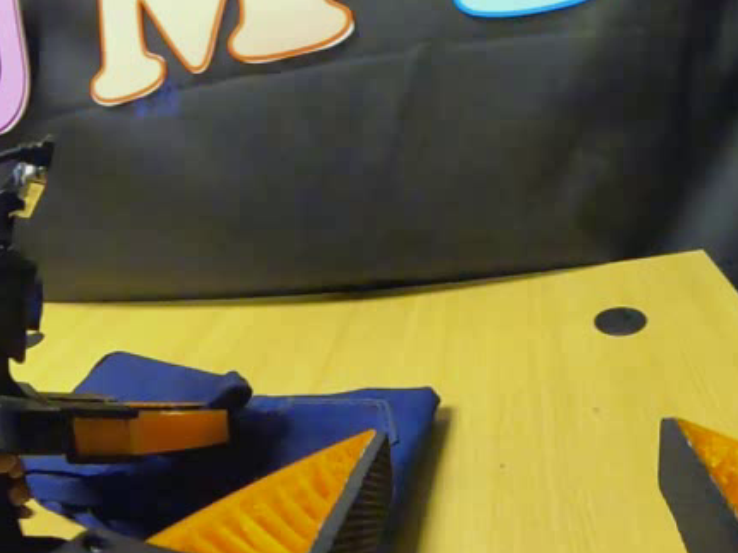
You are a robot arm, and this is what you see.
What's the depth to the surface at 615,541?
1. 12 inches 2. 59 inches 3. 35 inches 4. 20 inches
1
What's the depth to the surface at 440,115?
1. 16 inches 2. 23 inches
2
What's the depth to the surface at 329,339?
1. 37 inches 2. 25 inches 3. 76 inches 4. 53 inches
2
